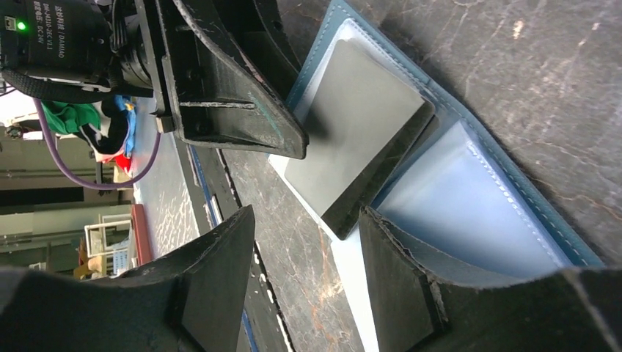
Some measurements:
If the dark grey credit card located at (356, 143) were picked up and set down at the card holder located at (469, 205), it would have traveled across the image to the right.
The vertical direction in the picture that takes the card holder located at (469, 205) to the dark grey credit card located at (356, 143) is up.
